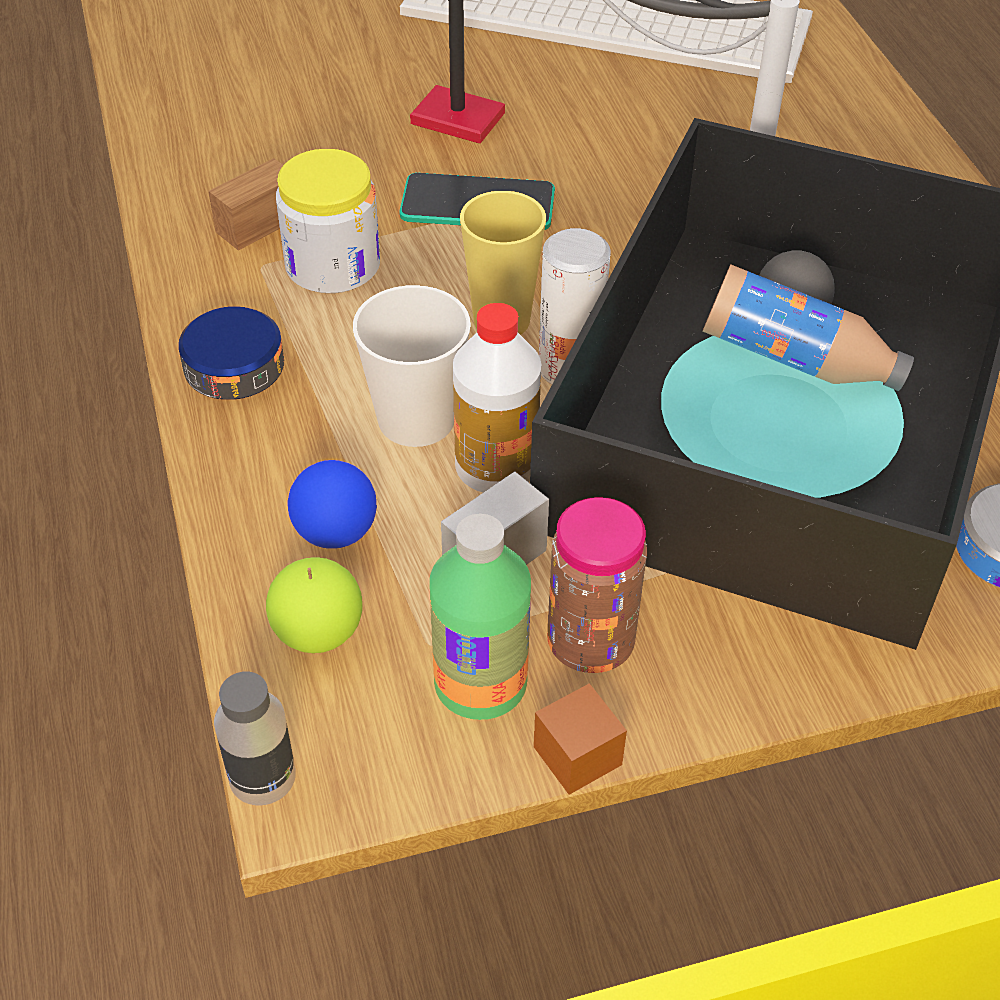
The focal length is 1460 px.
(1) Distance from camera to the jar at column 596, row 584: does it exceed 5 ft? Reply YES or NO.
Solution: NO
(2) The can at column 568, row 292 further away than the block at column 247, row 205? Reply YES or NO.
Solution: NO
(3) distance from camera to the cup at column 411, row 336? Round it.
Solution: Approximately 4 ft
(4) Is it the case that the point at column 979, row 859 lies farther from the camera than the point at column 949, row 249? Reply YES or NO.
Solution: YES
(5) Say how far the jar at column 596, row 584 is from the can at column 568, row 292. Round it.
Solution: Approximately 1 ft
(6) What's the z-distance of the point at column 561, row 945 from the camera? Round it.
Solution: Approximately 6 ft
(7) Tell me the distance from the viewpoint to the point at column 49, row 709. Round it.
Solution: Approximately 7 ft
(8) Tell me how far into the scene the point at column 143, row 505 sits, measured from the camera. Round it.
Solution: Approximately 8 ft
